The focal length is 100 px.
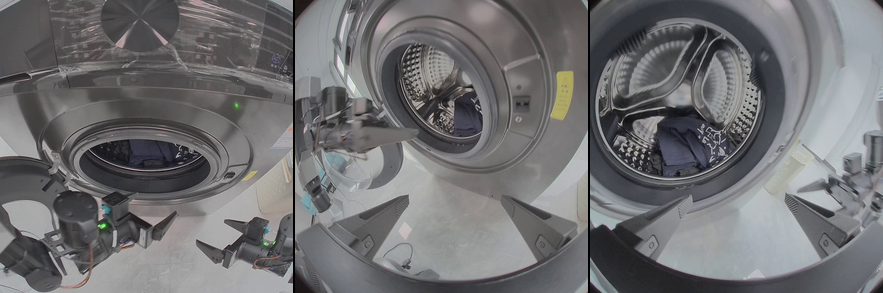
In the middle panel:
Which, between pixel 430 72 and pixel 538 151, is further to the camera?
pixel 430 72

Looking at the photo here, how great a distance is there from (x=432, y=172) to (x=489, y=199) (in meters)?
0.381

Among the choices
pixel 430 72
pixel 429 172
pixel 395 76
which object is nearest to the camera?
pixel 395 76

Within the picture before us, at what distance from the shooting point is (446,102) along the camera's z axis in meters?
0.526

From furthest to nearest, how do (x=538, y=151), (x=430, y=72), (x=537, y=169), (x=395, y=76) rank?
1. (x=430, y=72)
2. (x=395, y=76)
3. (x=537, y=169)
4. (x=538, y=151)

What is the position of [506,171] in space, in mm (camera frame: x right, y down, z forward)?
(147, 59, 195)

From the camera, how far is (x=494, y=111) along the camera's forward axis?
120mm

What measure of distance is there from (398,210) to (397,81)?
0.318 metres

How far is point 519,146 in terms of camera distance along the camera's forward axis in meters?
0.131

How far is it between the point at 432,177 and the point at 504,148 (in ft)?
1.976

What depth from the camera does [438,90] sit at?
0.487 metres

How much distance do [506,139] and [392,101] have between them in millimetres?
318

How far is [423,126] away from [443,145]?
11.3cm

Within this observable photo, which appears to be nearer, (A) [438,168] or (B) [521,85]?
(B) [521,85]

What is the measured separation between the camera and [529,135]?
0.106 m

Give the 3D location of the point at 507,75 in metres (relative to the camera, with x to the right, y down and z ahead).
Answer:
(0.070, -0.078, 0.078)

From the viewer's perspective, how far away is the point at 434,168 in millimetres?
512

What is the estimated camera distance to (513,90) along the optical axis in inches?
3.38

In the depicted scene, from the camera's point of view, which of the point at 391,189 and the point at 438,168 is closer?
the point at 438,168

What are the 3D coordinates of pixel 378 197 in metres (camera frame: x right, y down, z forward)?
(-0.602, 0.473, 0.803)

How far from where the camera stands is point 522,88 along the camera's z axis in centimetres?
7.7

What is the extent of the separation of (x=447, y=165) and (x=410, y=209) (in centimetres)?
45.4

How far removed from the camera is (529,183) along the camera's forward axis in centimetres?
17.1
